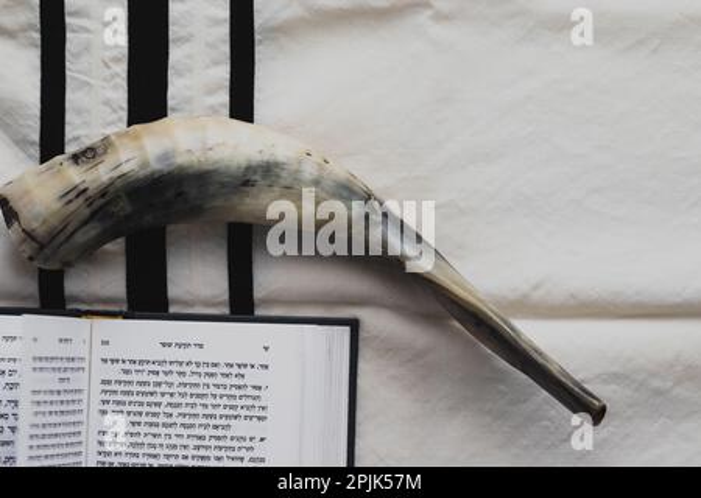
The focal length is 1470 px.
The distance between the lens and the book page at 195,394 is 84.7 cm.
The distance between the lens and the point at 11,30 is 85.5 cm.
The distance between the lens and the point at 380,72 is 85.6 cm.
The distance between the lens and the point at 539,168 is 85.4 cm.
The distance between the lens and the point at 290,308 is 85.3 cm.
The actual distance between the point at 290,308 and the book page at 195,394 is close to 7.3 cm.
